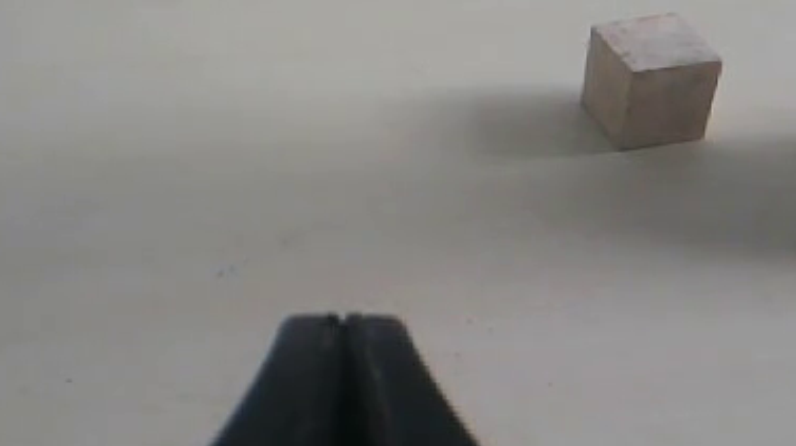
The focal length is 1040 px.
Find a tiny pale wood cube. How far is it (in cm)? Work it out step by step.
Location: (653, 72)
Endpoints: (583, 90), (721, 71)
Apparent size = sqrt((721 - 583)^2 + (90 - 71)^2) = 139 px
True size: about 5.7 cm
Depth = focal length * true size / apparent size = 1040 * 5.7 / 139 = 42.6 cm
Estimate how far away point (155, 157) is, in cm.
43.5
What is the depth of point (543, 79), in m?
0.481
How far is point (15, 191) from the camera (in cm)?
41.9
